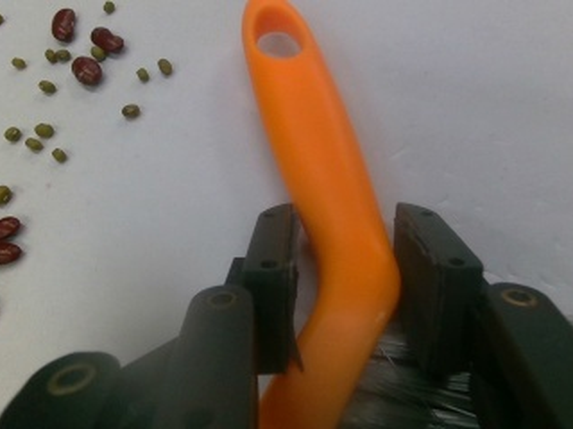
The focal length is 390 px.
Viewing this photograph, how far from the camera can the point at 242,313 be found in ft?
0.209

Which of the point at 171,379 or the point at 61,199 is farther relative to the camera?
the point at 61,199

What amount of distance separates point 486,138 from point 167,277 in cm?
10.6

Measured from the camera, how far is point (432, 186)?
4.53 inches

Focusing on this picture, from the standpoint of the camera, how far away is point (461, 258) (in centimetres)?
6.9

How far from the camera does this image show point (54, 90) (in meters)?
0.143

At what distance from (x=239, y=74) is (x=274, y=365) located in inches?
4.10

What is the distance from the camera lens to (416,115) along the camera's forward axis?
0.414 ft

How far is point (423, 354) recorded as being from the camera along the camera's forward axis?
7.4 cm

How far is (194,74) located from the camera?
0.141m

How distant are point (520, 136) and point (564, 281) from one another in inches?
1.86

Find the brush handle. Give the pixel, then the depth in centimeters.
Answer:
(316, 134), 9.6 centimeters

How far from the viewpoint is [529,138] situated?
0.119 meters

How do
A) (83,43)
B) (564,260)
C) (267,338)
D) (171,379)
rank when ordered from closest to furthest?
(171,379) → (267,338) → (564,260) → (83,43)

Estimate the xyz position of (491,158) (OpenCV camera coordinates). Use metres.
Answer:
(0.064, -0.018, 0.117)

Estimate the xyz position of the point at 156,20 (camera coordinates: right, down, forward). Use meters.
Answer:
(-0.051, -0.076, 0.155)

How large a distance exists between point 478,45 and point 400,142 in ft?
0.172

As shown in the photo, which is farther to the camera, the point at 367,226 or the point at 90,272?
the point at 90,272
